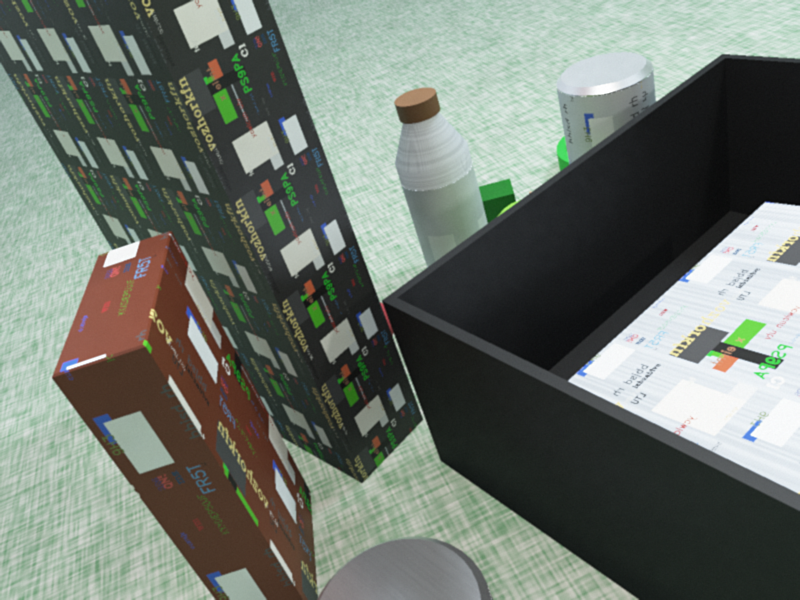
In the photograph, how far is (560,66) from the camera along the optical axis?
876mm

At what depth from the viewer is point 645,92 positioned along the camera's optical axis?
50.2cm

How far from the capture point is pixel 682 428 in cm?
32.3

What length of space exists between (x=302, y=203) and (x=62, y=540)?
0.28m

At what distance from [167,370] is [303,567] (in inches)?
5.90

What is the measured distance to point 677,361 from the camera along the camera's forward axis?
360 mm

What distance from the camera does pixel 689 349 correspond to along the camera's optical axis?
0.36 meters

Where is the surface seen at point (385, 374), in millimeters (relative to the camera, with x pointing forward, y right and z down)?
(429, -8, 43)

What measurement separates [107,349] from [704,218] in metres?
0.42

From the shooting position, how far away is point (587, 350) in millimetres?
470

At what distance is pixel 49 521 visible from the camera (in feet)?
1.60

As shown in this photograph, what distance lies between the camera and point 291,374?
0.41 meters

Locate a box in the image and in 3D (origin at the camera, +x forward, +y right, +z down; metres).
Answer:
[188, 424], at (0.286, -0.082, 0.048)

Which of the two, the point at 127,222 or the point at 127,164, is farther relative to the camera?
the point at 127,222

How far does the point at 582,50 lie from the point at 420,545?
723mm

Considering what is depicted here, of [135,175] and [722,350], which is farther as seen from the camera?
[135,175]

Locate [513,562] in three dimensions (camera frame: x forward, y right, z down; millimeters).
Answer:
(367, 56, 130)
